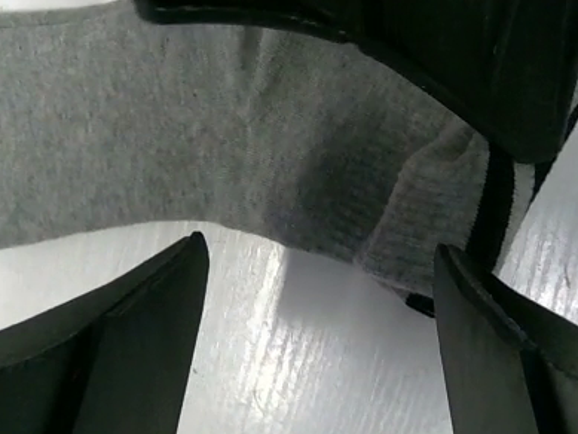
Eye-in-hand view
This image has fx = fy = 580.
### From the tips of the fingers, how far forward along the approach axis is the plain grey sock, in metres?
0.069 meters

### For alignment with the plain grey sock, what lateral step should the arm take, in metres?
left 0.109 meters

